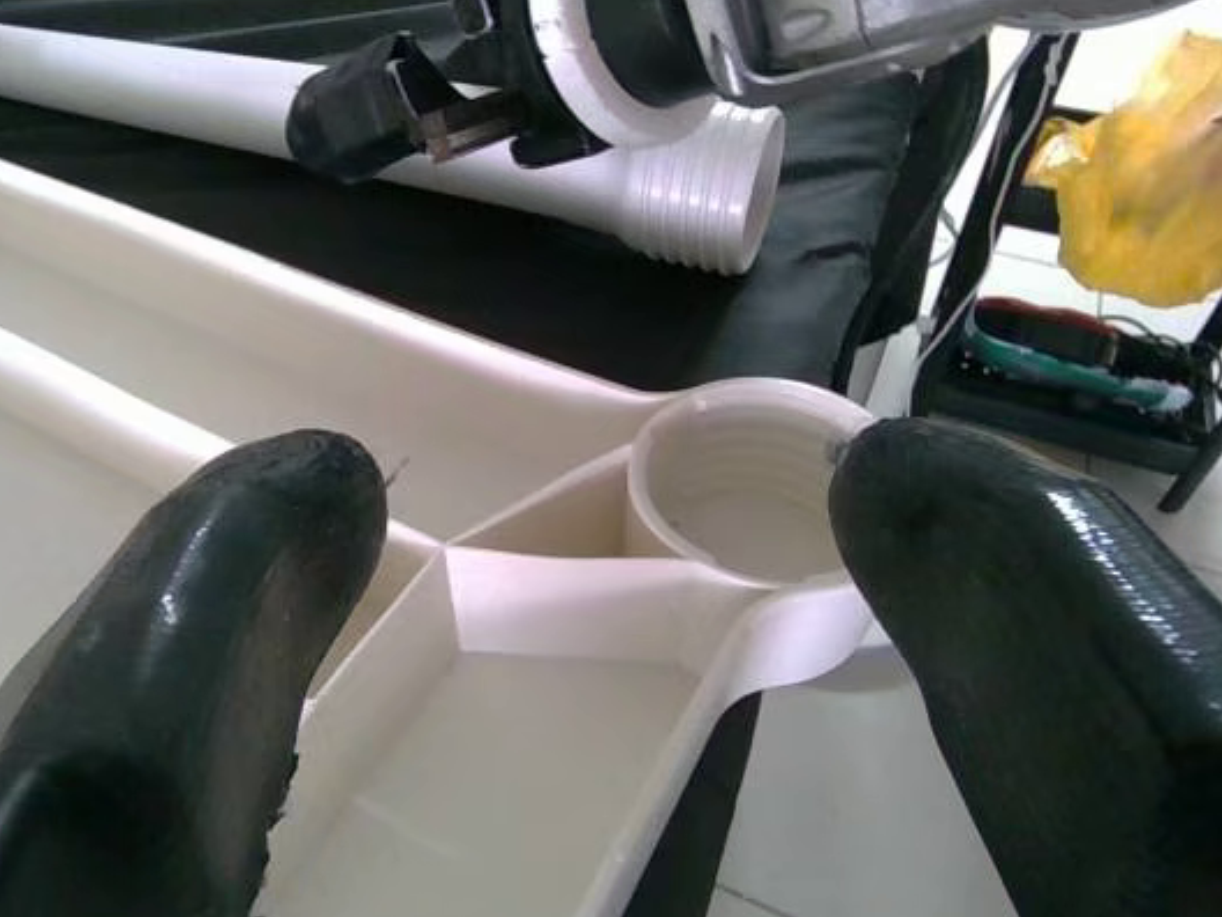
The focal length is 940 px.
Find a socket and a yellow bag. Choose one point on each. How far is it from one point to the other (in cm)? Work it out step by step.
Socket: pixel (753, 499), depth ≈ 21.6 cm
Yellow bag: pixel (1169, 163), depth ≈ 76.8 cm
Gap across the image ≈ 52.7 cm
Depth gap = 76.8 - 21.6 = 55.2 cm
Total distance = √(gap across the image² + depth gap²) = √(52.7² + 55.2²) = 76.3 cm
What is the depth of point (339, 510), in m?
0.088
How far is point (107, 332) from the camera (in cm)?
29.6
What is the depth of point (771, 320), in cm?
32.2
